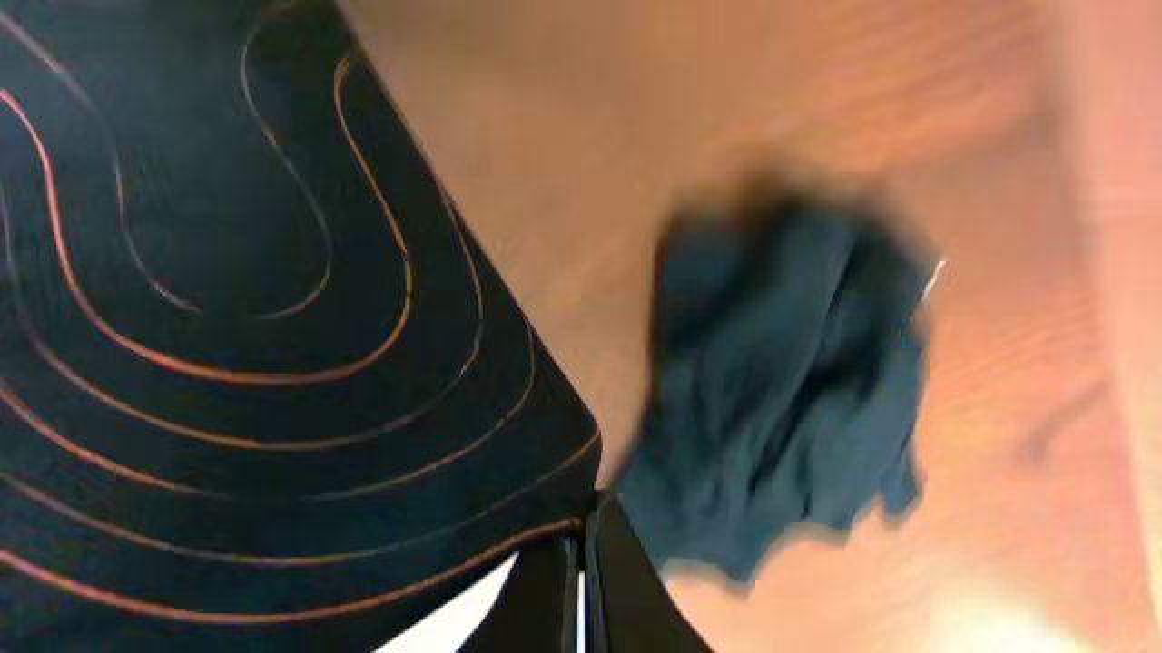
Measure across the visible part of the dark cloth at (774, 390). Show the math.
Physical size ~ 13.9 cm
Opposite edges: (653, 367), (916, 417)
Apparent size = sqrt((916 - 653)**2 + (417 - 367)**2) = 268 px
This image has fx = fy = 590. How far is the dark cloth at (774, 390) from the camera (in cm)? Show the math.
Distance = focal length * physical size / apparent size = 590 * 13.9 / 268 = 30.6 cm
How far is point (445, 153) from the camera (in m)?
0.299
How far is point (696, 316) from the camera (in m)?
0.307
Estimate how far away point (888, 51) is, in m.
0.360
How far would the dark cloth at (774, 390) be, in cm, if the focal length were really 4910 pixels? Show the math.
Distance = focal length * physical size / apparent size = 4910 * 13.9 / 268 = 254.7 cm
